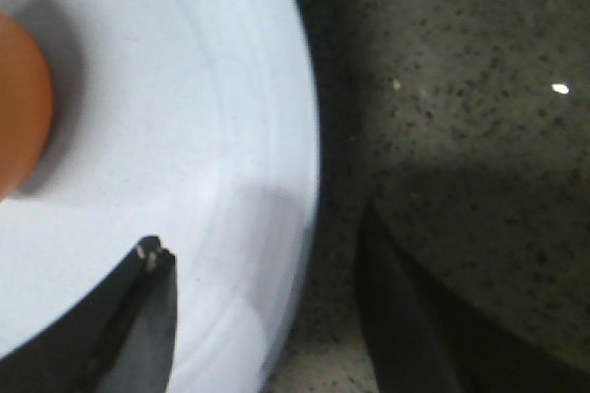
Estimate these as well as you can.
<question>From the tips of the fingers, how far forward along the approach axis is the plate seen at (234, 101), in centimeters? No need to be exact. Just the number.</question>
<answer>5</answer>
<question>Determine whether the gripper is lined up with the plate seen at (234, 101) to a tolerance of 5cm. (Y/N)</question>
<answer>Y</answer>
